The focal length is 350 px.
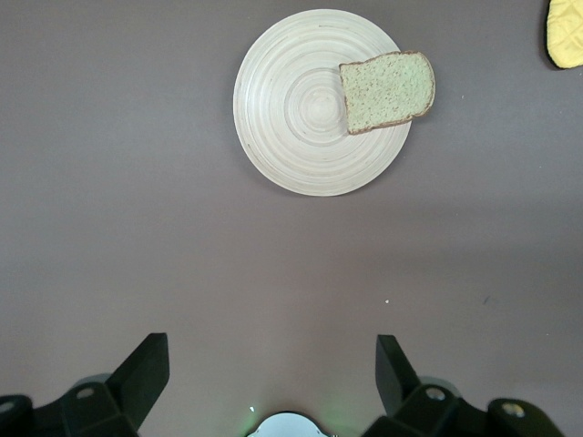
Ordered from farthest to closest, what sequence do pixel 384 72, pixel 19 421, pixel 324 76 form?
1. pixel 324 76
2. pixel 384 72
3. pixel 19 421

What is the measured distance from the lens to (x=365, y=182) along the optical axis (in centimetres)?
62.7

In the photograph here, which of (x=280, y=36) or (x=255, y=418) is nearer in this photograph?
(x=280, y=36)

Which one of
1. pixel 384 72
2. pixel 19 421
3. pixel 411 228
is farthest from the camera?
pixel 411 228

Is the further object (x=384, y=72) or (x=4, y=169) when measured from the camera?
(x=4, y=169)

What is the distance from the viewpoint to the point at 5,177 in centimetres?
68.2

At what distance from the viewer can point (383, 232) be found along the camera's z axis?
2.179 ft

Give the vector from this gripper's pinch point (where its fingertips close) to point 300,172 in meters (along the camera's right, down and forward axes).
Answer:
(0.021, -0.151, 0.466)

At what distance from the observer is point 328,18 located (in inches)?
22.63

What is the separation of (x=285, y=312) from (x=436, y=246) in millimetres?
317

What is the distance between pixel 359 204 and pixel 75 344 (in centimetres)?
65.7

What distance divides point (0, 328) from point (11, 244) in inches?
7.43

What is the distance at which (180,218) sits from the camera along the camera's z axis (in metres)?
0.679

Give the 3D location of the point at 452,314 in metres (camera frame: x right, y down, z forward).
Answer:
(0.306, 0.179, 0.681)

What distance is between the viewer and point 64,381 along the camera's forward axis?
755 millimetres

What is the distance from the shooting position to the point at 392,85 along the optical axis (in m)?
0.566

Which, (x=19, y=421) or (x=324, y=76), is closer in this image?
(x=19, y=421)

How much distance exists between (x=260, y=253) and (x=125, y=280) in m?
0.283

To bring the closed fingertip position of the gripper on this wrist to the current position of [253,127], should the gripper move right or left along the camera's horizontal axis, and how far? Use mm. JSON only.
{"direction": "left", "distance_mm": 61}

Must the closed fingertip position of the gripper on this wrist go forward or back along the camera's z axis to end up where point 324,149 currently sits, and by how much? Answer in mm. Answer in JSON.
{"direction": "forward", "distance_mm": 467}

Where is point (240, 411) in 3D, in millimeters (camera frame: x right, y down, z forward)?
(-115, 400, 743)

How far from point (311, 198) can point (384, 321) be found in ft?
0.930

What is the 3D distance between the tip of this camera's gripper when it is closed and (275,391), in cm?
63.7

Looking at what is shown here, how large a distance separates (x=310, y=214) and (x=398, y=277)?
0.208 meters

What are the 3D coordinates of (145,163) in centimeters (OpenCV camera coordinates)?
(-28.2, -11.2, 66.4)

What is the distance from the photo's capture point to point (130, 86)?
0.641 m

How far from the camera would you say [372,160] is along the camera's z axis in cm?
61.7
